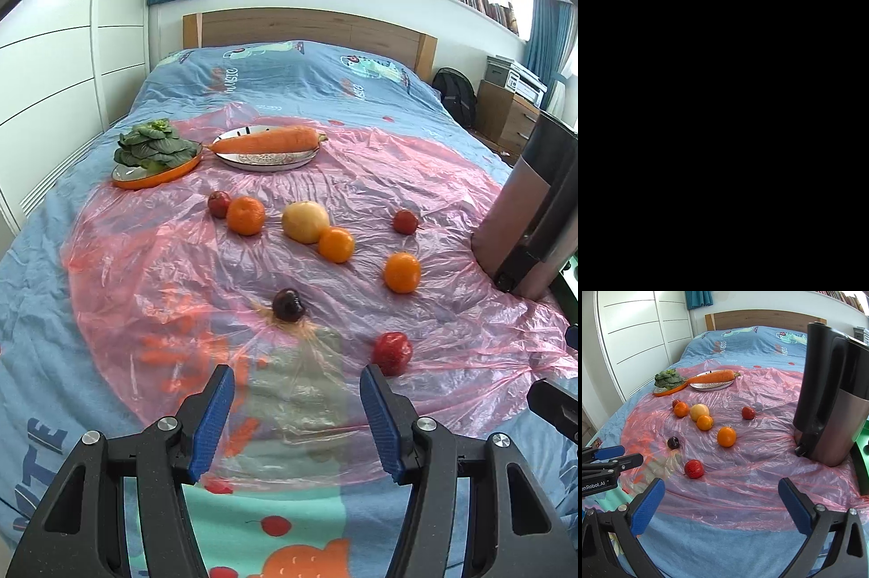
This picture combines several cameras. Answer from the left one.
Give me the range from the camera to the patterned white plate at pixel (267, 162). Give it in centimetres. 41.0 centimetres
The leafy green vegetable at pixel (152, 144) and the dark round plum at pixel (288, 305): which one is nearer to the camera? the dark round plum
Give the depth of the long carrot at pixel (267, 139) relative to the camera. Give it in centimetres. 40.7 centimetres
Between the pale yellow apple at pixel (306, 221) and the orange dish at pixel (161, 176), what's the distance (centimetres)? 25.2 centimetres
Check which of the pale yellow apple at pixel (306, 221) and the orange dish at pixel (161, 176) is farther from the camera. the orange dish
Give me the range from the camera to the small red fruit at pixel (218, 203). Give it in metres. 0.308 metres
